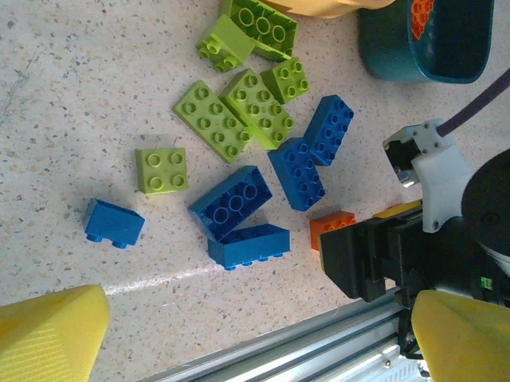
- Compared to the small blue brick at (x=327, y=130), is the lime brick at (x=162, y=171) more to the left or to the right in this photo?
[A] right
[B] left
- [B]
- Tell me whether the long blue brick at (x=247, y=246) needs to go down or up in the image to reach the lime brick at (x=162, y=171).
[A] up
[B] down
- [A]
- Is the small blue brick at (x=327, y=130) too wide relative to a 8 cm gripper opening?
[A] Yes
[B] No
- [B]
- In the robot's view, is the lime brick at (x=162, y=171) narrower than 2 cm?
[A] Yes
[B] No
- [B]
- Horizontally, relative to the small blue brick at (x=327, y=130), is the blue lego at (x=241, y=194) left or right in the picture?
[A] left
[B] right
- [A]
- width of the blue lego at (x=241, y=194) more than 2 cm?
[A] No
[B] Yes
- [B]
